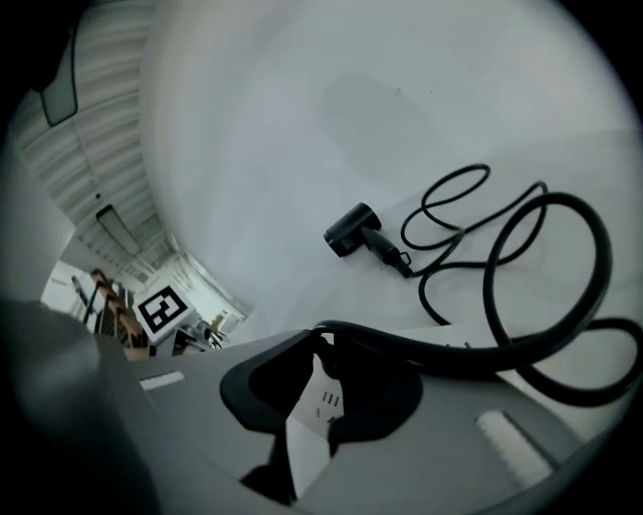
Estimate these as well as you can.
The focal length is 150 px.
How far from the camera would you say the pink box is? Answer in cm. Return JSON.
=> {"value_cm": null}
